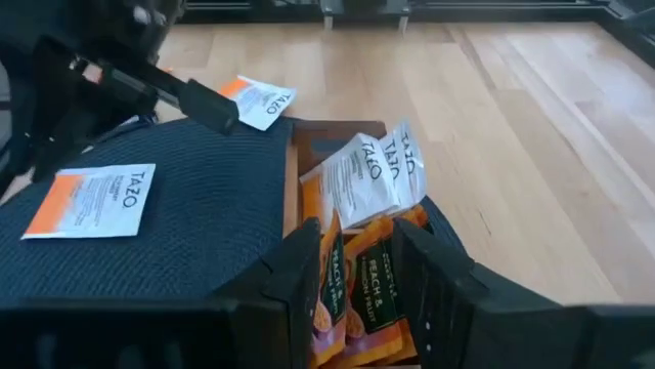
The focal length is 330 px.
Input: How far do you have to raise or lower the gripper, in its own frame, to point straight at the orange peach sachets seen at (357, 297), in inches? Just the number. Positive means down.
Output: +2.4
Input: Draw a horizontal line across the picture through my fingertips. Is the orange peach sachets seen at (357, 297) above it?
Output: no
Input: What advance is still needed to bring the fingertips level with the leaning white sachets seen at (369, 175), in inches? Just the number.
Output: 4.6
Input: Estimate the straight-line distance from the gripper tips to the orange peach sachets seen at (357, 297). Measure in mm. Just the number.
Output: 79
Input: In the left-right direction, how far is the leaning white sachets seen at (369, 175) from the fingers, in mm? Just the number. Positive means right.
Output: +17
